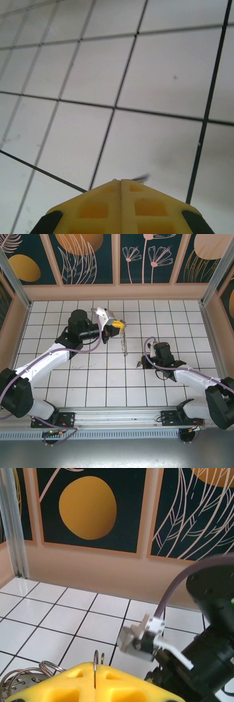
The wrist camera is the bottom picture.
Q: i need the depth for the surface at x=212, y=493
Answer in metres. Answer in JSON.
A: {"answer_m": 0.586}
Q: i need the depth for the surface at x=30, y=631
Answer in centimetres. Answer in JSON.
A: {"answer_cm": 52.9}
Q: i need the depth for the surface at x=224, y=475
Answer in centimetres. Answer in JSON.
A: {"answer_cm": 56.2}
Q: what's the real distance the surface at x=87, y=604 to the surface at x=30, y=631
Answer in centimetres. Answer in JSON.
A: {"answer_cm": 18.0}
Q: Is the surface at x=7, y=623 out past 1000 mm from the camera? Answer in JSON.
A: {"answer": false}
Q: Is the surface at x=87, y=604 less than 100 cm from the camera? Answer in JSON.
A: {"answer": true}
